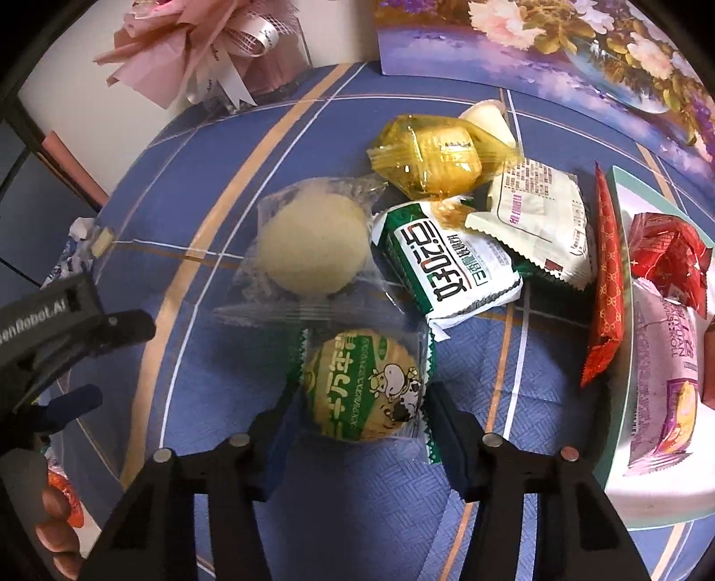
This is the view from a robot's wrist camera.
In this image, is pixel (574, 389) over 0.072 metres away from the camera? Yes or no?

Yes.

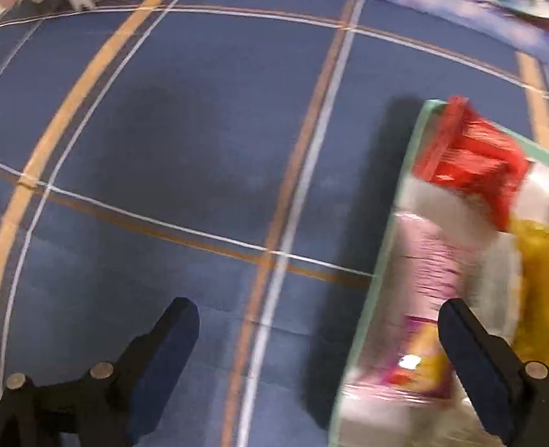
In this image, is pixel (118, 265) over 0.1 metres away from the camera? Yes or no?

Yes.

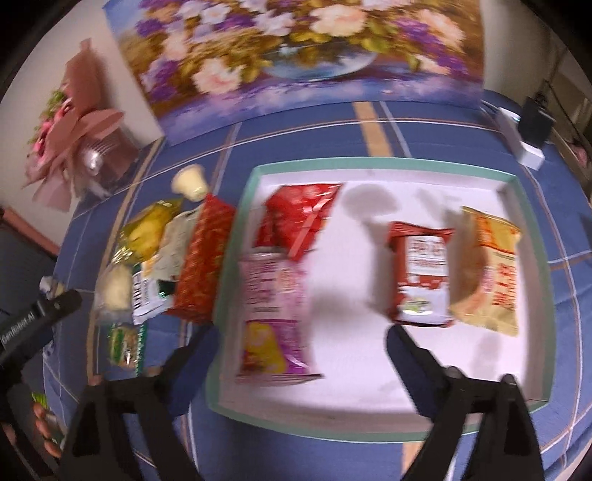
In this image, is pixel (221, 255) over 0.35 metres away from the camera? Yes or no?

No.

